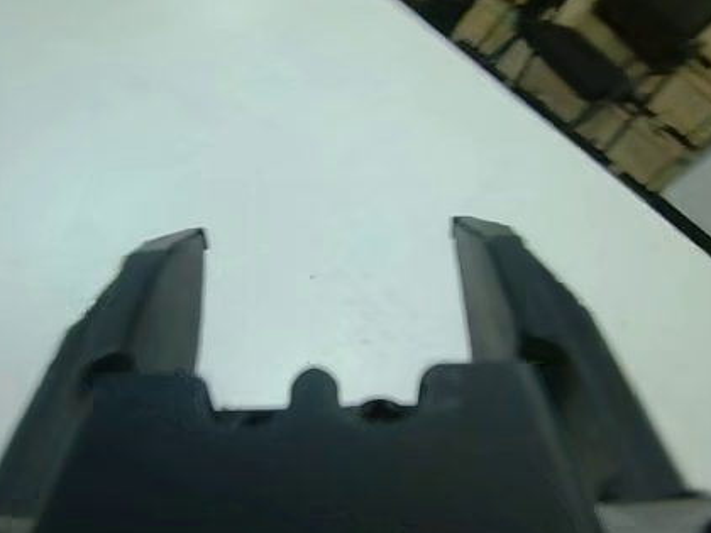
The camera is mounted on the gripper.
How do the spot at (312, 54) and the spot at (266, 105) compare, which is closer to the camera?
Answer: The spot at (266, 105).
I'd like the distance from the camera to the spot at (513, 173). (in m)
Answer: 0.445 m.
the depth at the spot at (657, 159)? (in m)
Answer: 2.083 m.
